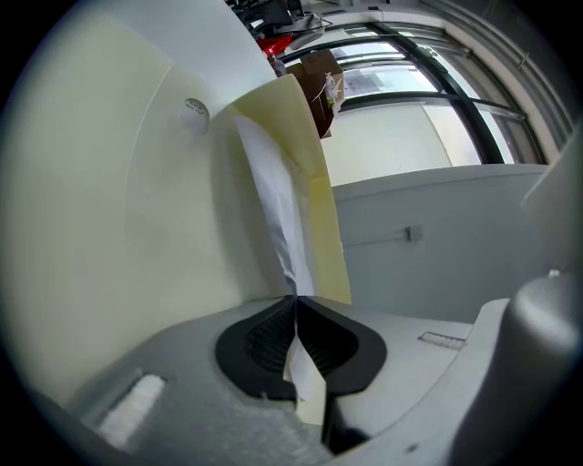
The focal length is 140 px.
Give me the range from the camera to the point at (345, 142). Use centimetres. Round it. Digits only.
110
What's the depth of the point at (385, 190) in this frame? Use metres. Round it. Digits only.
0.70
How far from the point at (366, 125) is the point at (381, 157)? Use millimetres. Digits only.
380
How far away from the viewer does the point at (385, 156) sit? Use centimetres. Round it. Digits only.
97
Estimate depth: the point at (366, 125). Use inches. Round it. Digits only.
40
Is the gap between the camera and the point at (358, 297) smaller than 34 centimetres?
no
